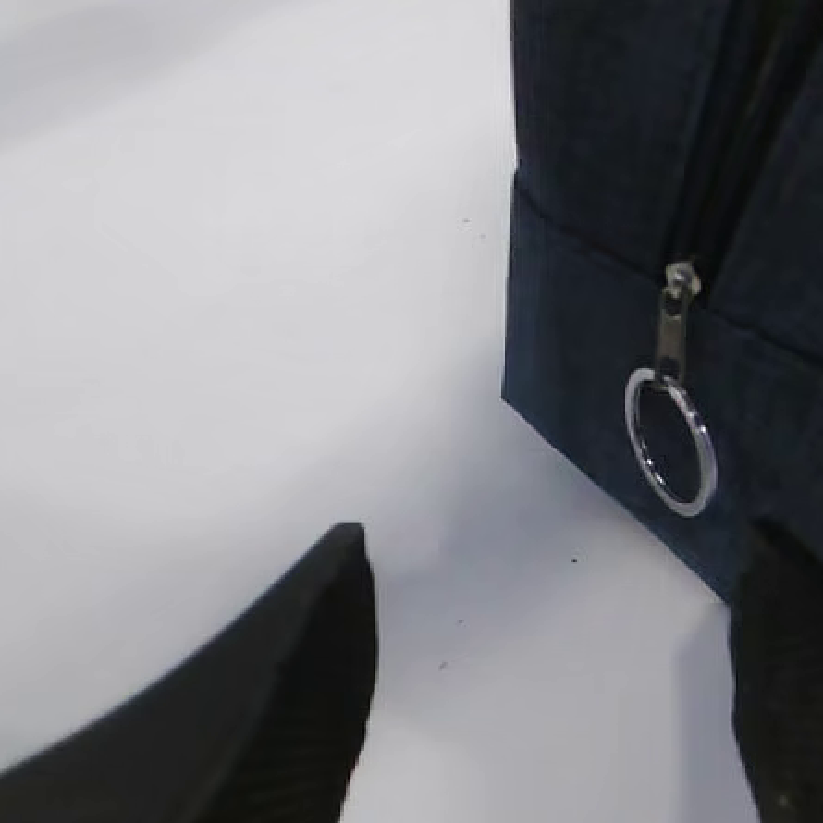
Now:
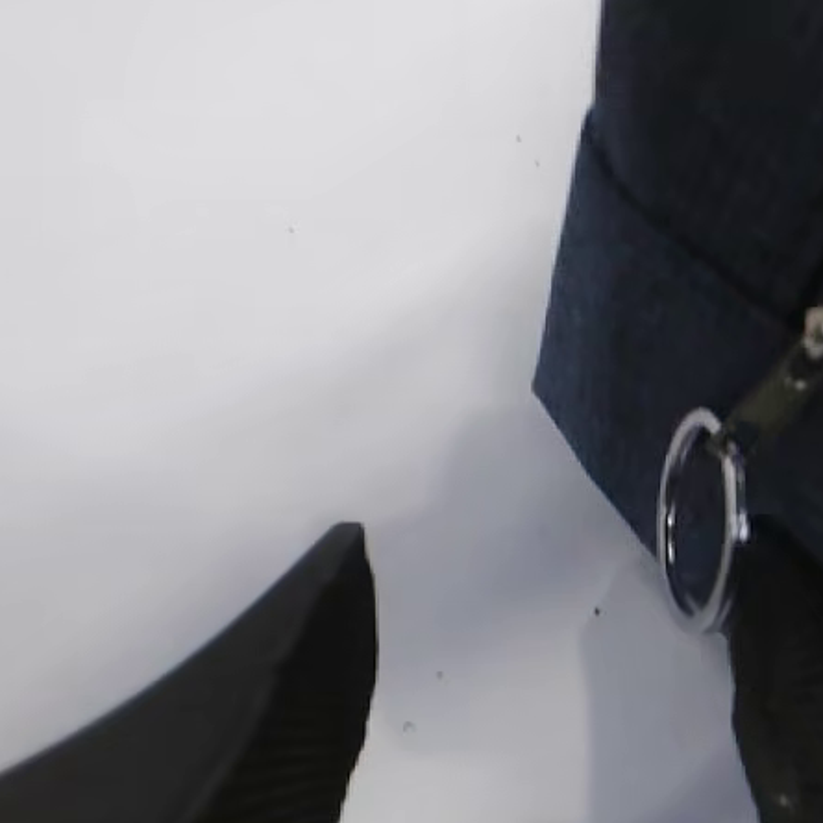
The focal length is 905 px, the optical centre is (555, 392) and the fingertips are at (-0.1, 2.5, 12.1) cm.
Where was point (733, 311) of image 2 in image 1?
[624, 279]
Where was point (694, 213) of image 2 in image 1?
[586, 220]
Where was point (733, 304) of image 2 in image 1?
[623, 274]
